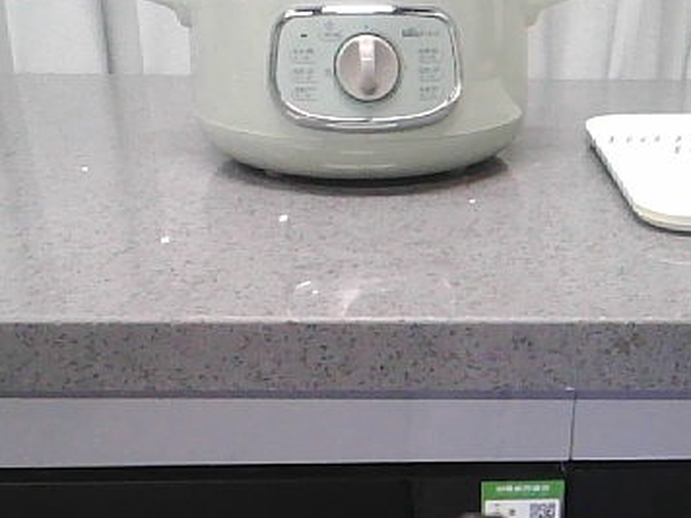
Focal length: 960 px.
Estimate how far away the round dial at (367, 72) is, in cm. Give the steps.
Physical size: about 3.9 cm
Edge pixels: (367, 33), (367, 99)
Size in the image = 99 - 33 = 66 px
Distance = focal length * physical size / size in the image = 960 * 3.9 / 66 = 56.7 cm
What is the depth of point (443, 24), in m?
0.598
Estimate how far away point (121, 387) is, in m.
0.471
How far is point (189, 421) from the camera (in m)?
0.487
